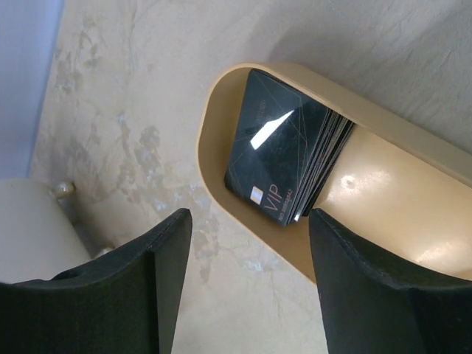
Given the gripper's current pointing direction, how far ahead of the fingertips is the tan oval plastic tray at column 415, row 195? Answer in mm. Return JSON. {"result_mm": 25}
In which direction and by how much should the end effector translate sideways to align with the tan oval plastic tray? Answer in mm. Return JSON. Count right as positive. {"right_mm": 93}
